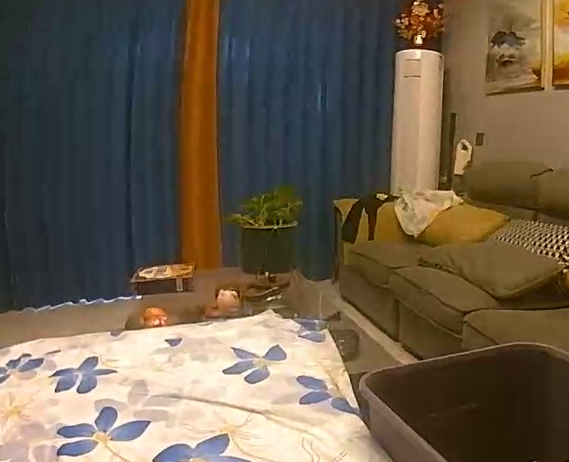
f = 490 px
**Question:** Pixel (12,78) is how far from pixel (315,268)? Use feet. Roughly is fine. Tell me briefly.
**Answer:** approx 9 feet

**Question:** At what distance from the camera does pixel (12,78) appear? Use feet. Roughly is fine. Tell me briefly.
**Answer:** Close to 10 feet.

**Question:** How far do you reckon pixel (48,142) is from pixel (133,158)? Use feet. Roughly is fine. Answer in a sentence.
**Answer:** The distance is about 2 feet.

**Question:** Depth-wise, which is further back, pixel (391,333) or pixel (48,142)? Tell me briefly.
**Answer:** Farther: pixel (48,142)

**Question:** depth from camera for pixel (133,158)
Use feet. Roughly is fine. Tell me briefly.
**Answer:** About 11 feet.

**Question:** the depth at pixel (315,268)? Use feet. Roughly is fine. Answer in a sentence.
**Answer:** Its depth is about 12 feet.

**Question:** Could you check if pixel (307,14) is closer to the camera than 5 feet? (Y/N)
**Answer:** N

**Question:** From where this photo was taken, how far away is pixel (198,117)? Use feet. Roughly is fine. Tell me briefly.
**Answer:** Around 11 feet.

